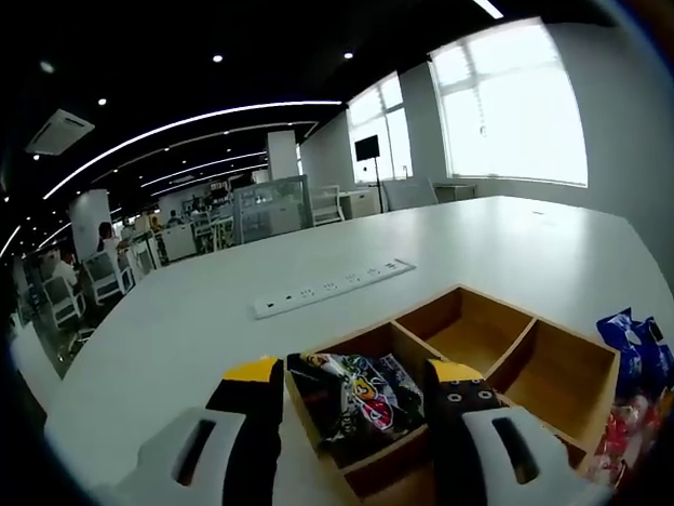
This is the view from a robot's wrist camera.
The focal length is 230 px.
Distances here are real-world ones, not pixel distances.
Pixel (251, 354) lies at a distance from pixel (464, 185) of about 263.9 cm.
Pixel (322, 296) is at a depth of 34.6 cm.
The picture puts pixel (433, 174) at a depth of 261.9 cm.
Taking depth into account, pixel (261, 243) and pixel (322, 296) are 52.1 cm apart.
